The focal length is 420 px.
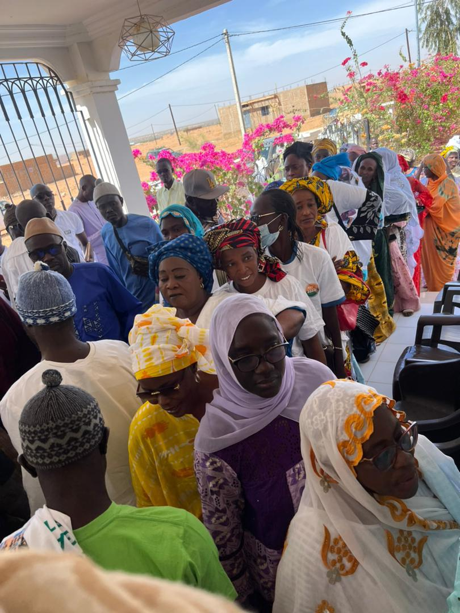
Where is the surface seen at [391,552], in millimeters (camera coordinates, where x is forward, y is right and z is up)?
(1123, 429, -654)

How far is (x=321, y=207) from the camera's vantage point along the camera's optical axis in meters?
2.99

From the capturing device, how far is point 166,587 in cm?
29

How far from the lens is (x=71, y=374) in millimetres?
1629

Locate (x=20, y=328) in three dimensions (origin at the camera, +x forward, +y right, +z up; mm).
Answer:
(2404, -1193, -124)

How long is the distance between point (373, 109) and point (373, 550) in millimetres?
10378

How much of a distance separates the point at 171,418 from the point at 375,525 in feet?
2.41

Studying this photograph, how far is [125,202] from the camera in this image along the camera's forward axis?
6.52 m

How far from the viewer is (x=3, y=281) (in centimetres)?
352

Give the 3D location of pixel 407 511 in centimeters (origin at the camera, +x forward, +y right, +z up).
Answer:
(114, 48, -55)

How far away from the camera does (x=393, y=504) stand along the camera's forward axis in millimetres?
1147

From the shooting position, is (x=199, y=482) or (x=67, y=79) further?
(x=67, y=79)

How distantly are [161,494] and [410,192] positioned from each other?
15.6 ft

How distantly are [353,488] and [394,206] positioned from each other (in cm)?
437

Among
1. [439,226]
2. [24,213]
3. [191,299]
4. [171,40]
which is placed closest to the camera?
[191,299]

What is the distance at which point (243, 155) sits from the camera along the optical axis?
5273mm

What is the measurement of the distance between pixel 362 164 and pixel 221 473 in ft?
13.6

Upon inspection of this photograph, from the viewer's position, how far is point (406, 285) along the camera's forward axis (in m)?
4.98

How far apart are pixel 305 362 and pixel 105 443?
2.58 ft

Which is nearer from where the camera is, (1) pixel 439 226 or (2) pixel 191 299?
(2) pixel 191 299

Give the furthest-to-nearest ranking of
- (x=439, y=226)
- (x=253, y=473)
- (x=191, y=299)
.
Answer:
(x=439, y=226) > (x=191, y=299) > (x=253, y=473)

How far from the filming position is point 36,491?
1.54 m

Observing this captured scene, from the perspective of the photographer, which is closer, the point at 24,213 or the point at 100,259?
the point at 24,213
